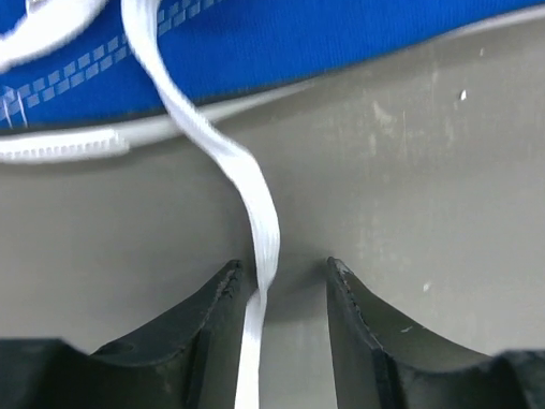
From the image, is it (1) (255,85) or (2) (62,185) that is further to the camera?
(2) (62,185)

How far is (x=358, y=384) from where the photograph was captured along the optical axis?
0.084 m

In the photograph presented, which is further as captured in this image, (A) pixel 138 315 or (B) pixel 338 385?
(A) pixel 138 315

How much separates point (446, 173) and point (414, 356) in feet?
0.296

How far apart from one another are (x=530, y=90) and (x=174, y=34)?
0.370 ft

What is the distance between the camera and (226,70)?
10.9 cm

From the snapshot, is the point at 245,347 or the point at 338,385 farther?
the point at 245,347

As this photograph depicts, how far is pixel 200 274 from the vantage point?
15.3 centimetres

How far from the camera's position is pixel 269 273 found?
145 millimetres

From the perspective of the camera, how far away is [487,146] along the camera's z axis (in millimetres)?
140

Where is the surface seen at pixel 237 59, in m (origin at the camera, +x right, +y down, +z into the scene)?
(-0.009, -0.037, 0.108)

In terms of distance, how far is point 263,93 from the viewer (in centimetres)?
11.4

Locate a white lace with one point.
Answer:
(255, 200)

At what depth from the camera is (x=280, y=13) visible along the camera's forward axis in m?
0.102

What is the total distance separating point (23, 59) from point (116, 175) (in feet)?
0.166

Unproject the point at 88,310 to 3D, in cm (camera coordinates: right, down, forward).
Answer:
(-6.9, 4.0, 15.8)

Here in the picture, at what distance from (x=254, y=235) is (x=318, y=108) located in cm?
4.7

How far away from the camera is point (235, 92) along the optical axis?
111 millimetres
